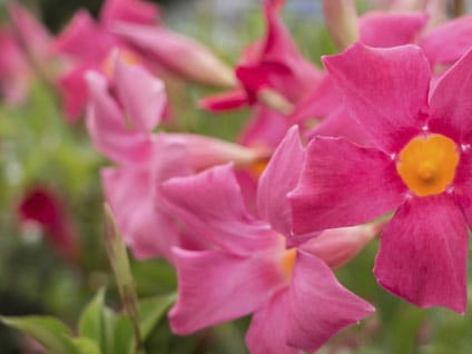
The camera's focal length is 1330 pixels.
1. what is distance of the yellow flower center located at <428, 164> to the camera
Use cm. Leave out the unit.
33.7
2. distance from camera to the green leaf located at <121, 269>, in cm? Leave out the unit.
36.9
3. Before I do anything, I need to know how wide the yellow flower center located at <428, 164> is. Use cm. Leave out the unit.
1.6
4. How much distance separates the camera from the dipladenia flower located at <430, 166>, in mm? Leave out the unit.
336
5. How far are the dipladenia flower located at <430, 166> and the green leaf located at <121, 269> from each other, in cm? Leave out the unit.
9.3
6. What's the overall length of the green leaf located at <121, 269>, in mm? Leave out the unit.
41
